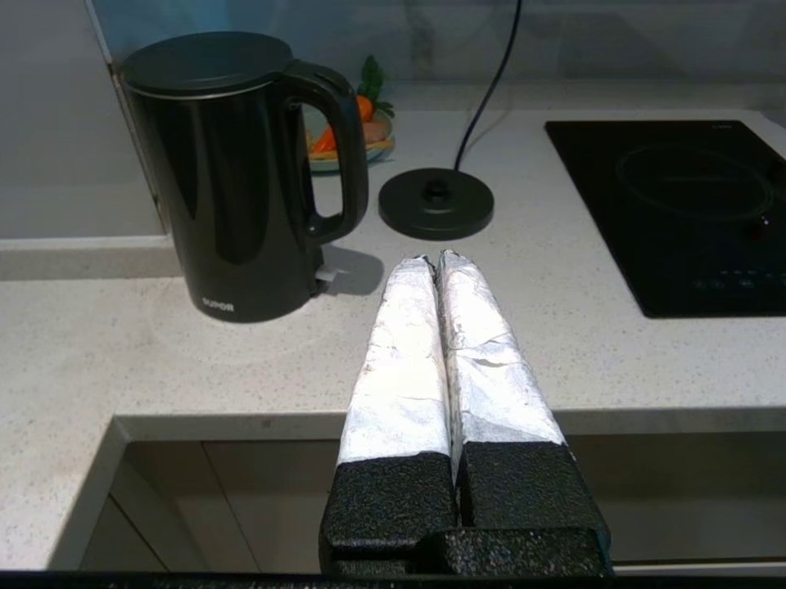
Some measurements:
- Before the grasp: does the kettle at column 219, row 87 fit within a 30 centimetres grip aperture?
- Yes.
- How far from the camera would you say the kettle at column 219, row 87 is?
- 0.370 metres.
